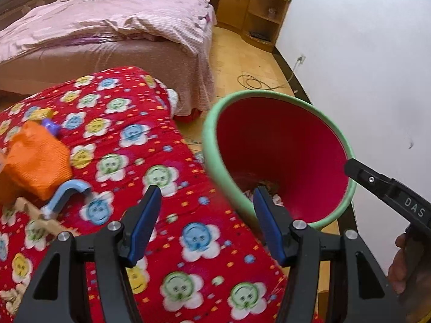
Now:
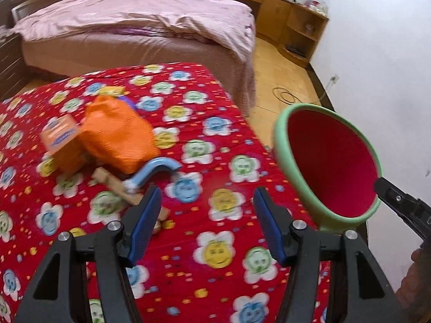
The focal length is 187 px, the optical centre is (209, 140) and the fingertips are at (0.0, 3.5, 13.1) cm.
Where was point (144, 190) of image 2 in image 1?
[62, 214]
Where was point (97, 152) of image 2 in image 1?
[19, 182]
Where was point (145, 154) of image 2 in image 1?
[56, 179]
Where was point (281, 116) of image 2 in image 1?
[211, 112]
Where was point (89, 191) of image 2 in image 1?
[23, 218]
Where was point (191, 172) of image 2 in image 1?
[103, 192]
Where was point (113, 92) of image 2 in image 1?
[41, 115]
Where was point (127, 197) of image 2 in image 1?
[44, 223]
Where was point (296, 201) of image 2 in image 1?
[227, 214]
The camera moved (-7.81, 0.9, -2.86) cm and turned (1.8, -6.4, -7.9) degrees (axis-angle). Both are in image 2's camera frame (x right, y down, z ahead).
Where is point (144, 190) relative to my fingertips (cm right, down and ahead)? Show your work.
Same point in image 1: (62, 214)
Lens distortion: too large to triangulate
Depth ≈ 18.1 cm
Right of the camera ≈ -6.8 cm
Down from the camera ≈ 5.1 cm
From the fingertips = (right, down, depth) − fingertips = (-6.8, 5.1, 18.1) − (0.0, 3.5, 13.1) = (-6.8, 1.6, 5.0) cm
Would closing now pinch that exact spot? no
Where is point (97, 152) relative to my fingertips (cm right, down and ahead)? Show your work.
Same point in image 1: (19, 182)
Lens distortion: too large to triangulate
Depth ≈ 16.3 cm
Right of the camera ≈ -11.3 cm
Down from the camera ≈ 1.2 cm
From the fingertips = (right, down, depth) − fingertips = (-11.3, 1.2, 16.3) − (0.0, 3.5, 13.1) = (-11.3, -2.3, 3.2) cm
Would closing now pinch that exact spot? no
